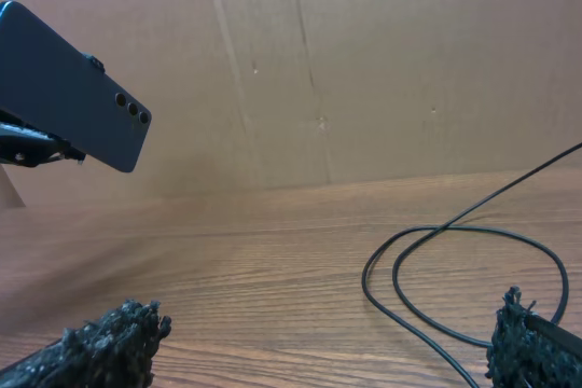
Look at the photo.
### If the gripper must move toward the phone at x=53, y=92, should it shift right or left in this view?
left

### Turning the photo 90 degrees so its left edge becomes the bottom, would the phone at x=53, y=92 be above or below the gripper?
below

